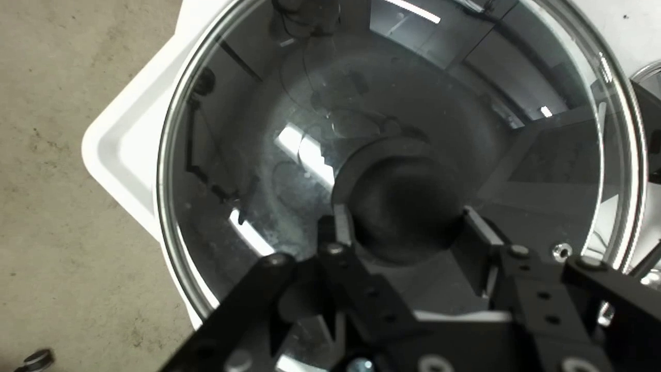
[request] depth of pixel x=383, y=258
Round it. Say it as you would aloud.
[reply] sixteen centimetres
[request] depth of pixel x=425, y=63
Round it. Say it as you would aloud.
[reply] twenty-one centimetres
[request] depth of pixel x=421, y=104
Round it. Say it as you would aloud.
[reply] twenty-one centimetres
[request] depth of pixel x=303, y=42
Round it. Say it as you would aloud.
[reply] twenty-one centimetres
